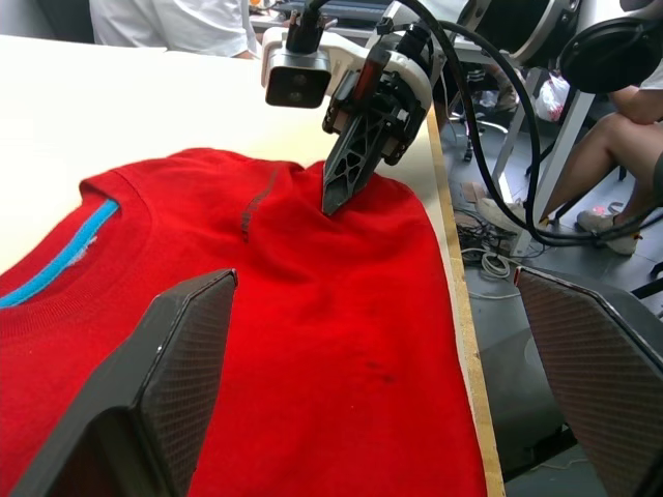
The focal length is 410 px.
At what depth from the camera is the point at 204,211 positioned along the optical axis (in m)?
0.247

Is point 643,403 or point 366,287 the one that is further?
point 366,287

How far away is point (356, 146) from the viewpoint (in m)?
0.263

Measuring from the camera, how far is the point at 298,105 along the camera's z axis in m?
0.272

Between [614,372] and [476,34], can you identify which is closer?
[614,372]

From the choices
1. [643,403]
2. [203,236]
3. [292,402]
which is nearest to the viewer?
[643,403]

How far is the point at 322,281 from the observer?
21.0 cm

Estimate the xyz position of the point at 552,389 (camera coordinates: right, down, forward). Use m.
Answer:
(0.048, 0.031, 0.087)

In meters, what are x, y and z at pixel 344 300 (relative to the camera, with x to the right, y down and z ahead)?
(0.007, 0.027, 0.203)

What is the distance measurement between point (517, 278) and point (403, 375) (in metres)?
0.084

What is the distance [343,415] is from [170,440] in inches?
4.03

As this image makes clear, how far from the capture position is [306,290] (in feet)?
0.663

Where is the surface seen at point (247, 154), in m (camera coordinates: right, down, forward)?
(-0.071, -0.079, 0.347)

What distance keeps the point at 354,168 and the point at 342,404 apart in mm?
153

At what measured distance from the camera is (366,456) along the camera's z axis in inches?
5.66

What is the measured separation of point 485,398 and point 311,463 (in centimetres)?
7.9

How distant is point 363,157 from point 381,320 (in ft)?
0.377

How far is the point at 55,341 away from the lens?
170 millimetres

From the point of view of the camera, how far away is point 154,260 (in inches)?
8.28

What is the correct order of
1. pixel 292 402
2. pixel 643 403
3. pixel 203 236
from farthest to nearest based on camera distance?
pixel 203 236 > pixel 292 402 > pixel 643 403

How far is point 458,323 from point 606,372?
0.139 m

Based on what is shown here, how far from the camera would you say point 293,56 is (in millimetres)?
248

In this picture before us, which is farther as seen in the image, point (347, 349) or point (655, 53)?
point (655, 53)
